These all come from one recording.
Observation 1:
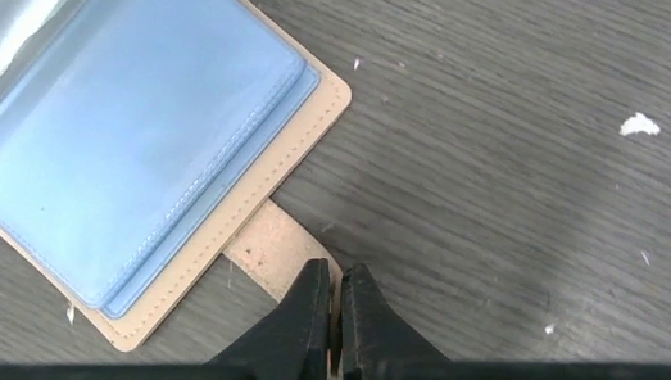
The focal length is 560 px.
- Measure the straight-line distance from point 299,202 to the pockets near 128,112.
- Around 5.7 cm.
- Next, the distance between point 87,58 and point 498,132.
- Around 12.4 cm.
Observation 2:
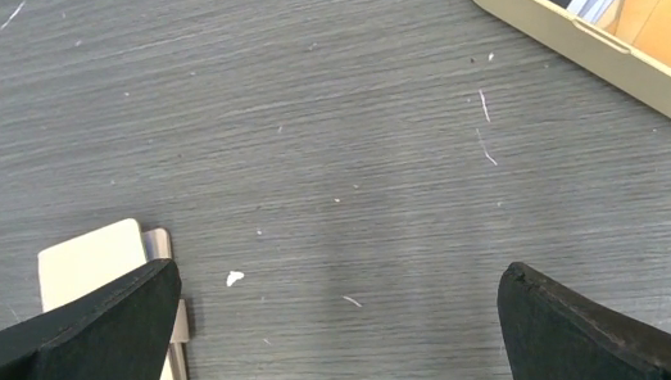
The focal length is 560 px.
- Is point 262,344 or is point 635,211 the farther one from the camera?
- Point 262,344.
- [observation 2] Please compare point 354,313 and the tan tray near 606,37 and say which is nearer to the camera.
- The tan tray near 606,37.
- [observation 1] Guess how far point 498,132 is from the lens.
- Around 16.1 cm.
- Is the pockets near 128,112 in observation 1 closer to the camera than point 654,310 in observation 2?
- Yep.
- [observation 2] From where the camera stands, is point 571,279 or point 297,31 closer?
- Point 571,279.
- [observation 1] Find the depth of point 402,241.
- Around 16.2 cm.
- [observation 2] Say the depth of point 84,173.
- Around 32.8 cm.
